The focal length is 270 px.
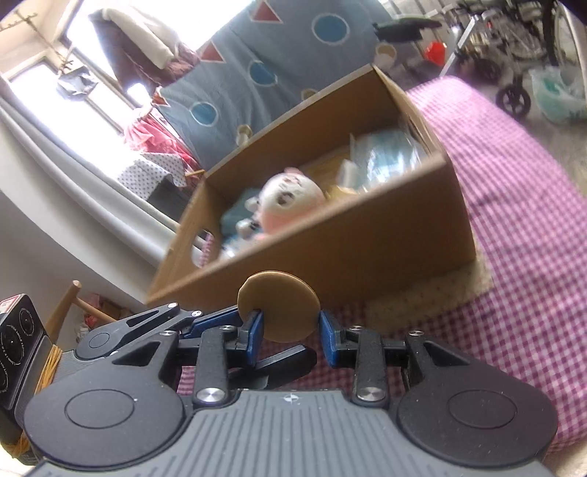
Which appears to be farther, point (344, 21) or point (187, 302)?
point (344, 21)

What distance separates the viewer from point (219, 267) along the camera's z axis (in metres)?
0.242

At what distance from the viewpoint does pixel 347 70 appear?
53.98 inches

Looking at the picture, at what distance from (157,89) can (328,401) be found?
1.633 m

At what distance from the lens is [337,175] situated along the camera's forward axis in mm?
388

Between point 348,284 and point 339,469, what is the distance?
20.3 cm

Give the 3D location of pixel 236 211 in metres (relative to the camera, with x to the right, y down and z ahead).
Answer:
(-0.097, -0.069, 0.465)

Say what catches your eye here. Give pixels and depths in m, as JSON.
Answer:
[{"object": "tan disc", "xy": [278, 308], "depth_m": 0.142}]

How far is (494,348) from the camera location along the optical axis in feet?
0.522

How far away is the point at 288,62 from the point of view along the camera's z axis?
137.5cm

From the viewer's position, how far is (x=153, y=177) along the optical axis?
4.579ft

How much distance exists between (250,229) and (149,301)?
0.167 m

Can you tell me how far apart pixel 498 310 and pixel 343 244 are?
0.464 ft

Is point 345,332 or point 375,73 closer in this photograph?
point 345,332

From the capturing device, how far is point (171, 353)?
83mm

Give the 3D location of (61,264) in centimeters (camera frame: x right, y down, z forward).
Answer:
(-113.5, 6.2, 98.8)

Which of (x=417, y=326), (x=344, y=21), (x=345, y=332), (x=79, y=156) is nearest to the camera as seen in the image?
(x=345, y=332)

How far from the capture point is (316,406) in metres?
0.061
